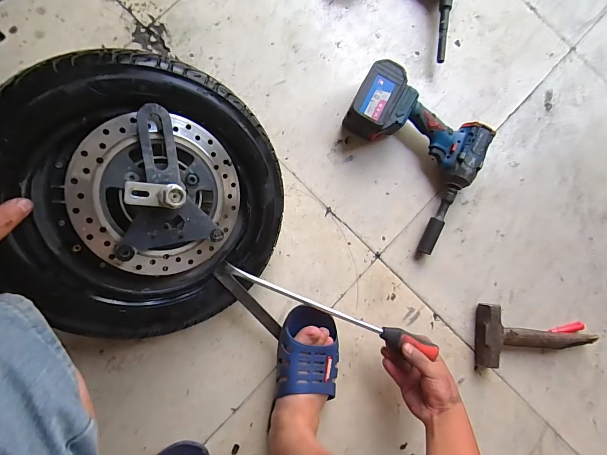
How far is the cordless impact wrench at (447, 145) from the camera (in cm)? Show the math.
Opposite edges: (492, 129), (418, 256)
Physical size across the line of sight ≈ 26.4 cm
Apparent size = √((492 − 418)² + (256 − 129)²) = 147 px
Focal length ≈ 340 px
Distance = focal length × physical size / apparent size = 340 × 26.4 / 147 = 61.1 cm
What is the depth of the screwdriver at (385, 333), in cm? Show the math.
Opposite edges: (227, 272), (439, 352)
Physical size across the line of sight ≈ 35.2 cm
Apparent size = √((439 − 227)² + (352 − 272)²) = 227 px
Distance = focal length × physical size / apparent size = 340 × 35.2 / 227 = 52.7 cm
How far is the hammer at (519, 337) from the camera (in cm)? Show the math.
Opposite edges: (474, 336), (598, 336)
Physical size across the line of sight ≈ 22.9 cm
Apparent size = 598 − 474 = 124 px
Distance = focal length × physical size / apparent size = 340 × 22.9 / 124 = 62.8 cm
